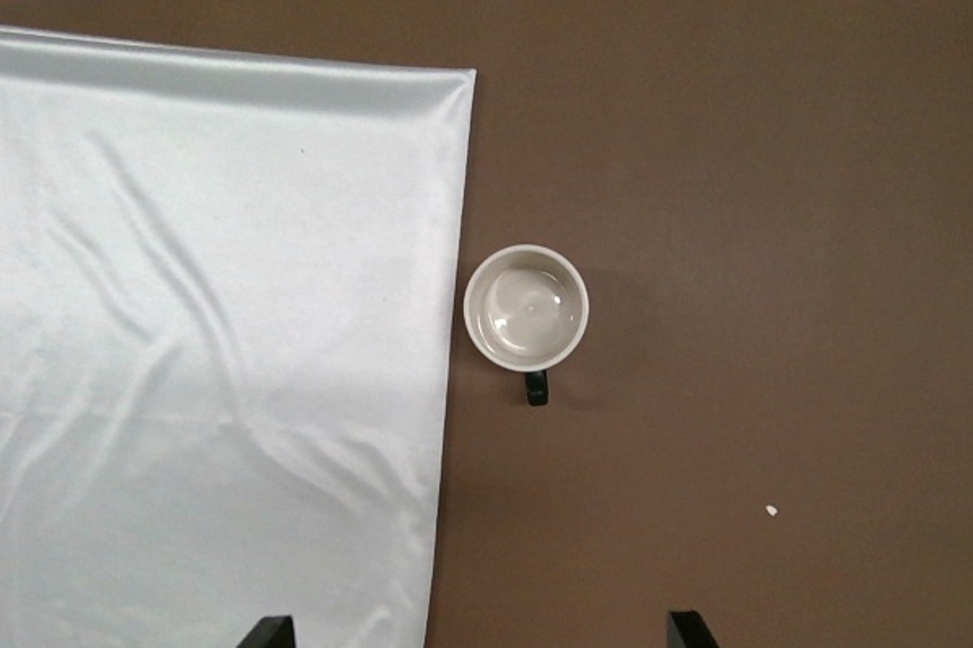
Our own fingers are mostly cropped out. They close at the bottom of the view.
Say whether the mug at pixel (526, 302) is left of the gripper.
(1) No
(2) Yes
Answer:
1
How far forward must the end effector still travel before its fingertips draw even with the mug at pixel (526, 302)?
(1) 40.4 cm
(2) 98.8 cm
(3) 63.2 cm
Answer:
1
